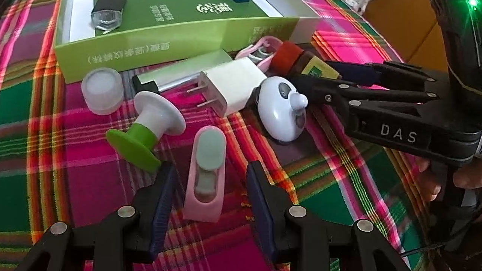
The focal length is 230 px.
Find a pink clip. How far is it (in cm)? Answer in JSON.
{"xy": [195, 209], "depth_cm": 10.2}
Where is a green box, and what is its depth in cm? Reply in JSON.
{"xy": [152, 35], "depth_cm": 14.7}
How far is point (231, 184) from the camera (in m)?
0.13
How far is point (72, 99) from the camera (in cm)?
14.1
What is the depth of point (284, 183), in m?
0.13
